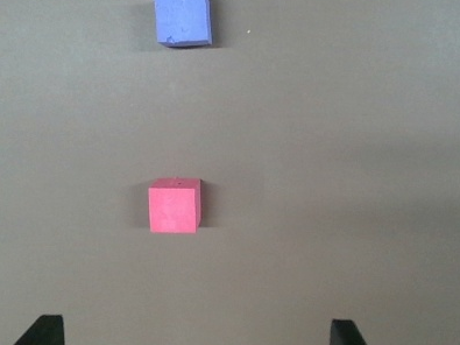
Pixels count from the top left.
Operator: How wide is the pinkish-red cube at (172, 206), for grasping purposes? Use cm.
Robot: 7 centimeters
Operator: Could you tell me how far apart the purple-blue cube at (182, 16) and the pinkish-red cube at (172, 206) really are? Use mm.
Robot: 233 millimeters
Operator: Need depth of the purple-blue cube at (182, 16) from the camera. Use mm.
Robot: 533 millimeters
